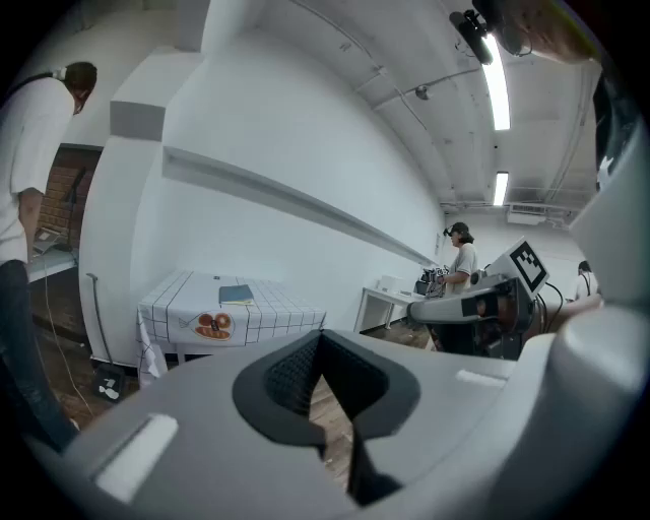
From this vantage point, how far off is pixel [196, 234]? around 0.81 m
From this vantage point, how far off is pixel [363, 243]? around 1.74 m
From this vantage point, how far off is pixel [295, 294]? around 0.95 m
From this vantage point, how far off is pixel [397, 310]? around 2.55 m
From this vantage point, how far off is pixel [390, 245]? around 2.12 m
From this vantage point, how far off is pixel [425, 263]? around 3.20 m
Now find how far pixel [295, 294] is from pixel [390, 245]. around 1.69 m
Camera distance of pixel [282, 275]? around 1.22 m
